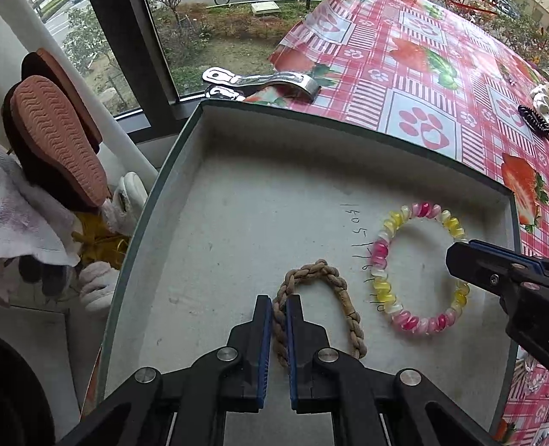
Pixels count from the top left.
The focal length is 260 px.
Input: Determine the additional camera distance of the point at <89, 296> over the point at <286, 230>. Tell me briefly.
Output: By about 29.5 centimetres.
Input: What is the true 3D distance from the point at <286, 230> to the point at <276, 429>? Tell me briefly.
Output: About 11.0 centimetres apart.
Input: What is the distance between the camera and the point at <479, 198>? Tell me briefly.
Output: About 13.8 centimetres.
Input: Is the point at <372, 307> less than 27 centimetres from the camera? True or false?
Output: True.
Input: in the picture how much farther away the point at <145, 166> is than the point at <276, 429>
Answer in a sentence.
Output: I'd say 52.2 centimetres.
